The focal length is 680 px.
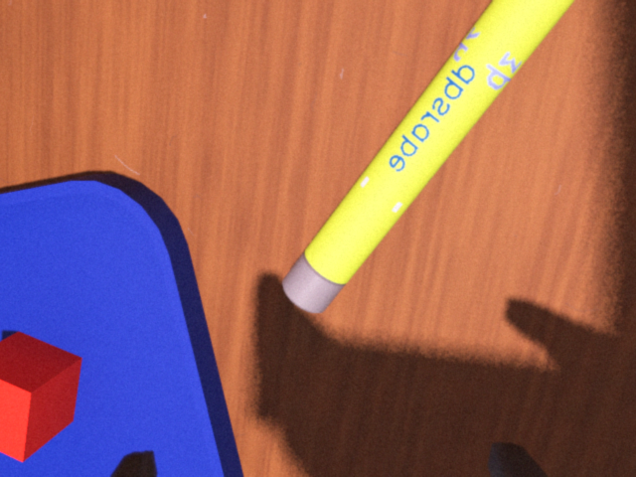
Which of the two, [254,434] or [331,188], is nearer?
[331,188]

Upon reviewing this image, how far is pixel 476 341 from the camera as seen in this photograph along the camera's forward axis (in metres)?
0.192

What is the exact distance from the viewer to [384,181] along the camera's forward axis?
0.565ft

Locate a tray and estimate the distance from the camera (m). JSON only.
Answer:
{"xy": [55, 297], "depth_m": 0.227}

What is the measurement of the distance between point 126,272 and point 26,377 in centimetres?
4.6

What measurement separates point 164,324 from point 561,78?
0.137 metres

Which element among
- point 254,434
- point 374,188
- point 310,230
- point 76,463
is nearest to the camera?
point 374,188

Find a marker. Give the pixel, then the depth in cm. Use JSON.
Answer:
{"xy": [420, 145], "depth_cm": 16.7}

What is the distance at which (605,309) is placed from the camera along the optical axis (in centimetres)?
17.9

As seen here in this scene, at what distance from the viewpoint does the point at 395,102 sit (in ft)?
0.594

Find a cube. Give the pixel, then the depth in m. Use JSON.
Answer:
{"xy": [18, 395], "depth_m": 0.207}

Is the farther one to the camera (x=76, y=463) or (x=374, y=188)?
(x=76, y=463)

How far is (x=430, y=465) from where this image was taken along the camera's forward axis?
206 millimetres

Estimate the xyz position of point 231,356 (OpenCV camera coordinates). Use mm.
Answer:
(-28, 38, 216)

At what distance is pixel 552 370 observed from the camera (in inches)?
7.38

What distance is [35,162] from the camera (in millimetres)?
219

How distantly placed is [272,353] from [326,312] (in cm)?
2.3

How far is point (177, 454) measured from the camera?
229 millimetres

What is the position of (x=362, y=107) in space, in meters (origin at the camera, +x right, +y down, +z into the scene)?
(0.012, -0.035, 0.184)

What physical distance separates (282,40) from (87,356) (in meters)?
0.125
